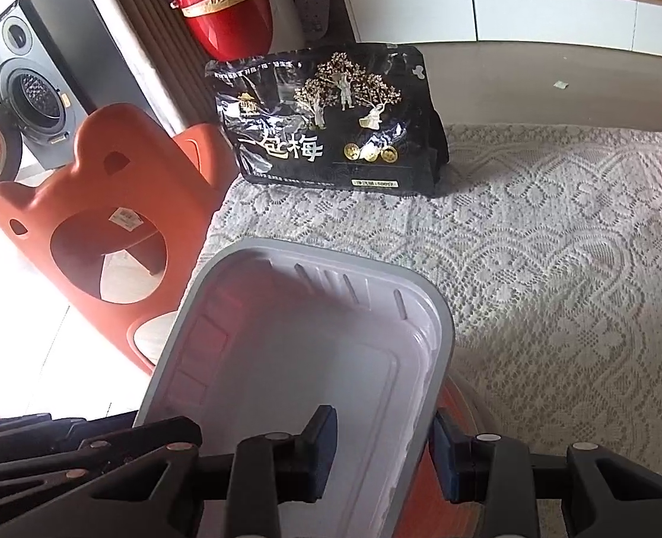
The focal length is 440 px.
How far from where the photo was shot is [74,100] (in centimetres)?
146.8

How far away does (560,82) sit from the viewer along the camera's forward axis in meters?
1.166

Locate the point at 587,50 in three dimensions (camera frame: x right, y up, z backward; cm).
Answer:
(88.0, 81.4, -124.8)

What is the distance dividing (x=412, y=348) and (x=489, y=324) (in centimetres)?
18.3

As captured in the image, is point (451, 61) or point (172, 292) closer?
point (172, 292)

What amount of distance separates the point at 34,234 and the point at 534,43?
1.594 meters

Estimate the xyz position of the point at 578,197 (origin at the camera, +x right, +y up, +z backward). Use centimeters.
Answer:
(23.9, 7.6, -38.3)

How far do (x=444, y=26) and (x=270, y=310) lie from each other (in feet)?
5.109

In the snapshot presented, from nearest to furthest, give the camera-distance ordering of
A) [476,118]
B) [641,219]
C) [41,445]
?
[41,445]
[641,219]
[476,118]

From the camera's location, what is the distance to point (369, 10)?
4.673 feet

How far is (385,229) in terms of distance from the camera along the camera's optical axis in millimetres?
426

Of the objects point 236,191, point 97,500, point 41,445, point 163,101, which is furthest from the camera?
point 163,101

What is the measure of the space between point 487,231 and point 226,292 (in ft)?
0.911

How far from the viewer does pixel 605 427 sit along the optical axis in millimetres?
256

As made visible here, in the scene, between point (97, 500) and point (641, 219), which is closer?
point (97, 500)

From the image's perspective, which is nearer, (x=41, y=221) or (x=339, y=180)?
(x=339, y=180)

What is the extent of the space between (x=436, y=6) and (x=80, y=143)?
132.5 cm

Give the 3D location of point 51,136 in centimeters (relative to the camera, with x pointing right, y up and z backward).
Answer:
(-128.5, 62.6, -166.8)

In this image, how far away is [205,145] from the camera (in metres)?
0.809

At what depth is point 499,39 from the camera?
4.491 feet

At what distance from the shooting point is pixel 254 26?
1.223 metres

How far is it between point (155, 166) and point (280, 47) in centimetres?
116.3

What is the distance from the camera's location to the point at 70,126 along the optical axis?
1.596 meters
